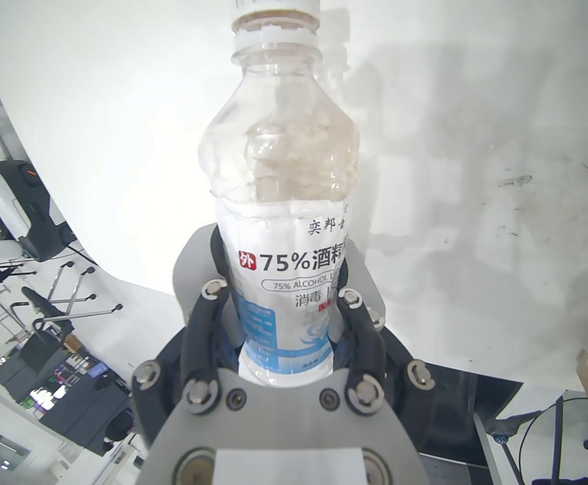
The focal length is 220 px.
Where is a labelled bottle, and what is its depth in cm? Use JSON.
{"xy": [278, 154], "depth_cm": 6.6}
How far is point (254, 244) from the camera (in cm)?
8.0
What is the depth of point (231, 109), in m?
0.070
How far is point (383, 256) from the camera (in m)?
0.136
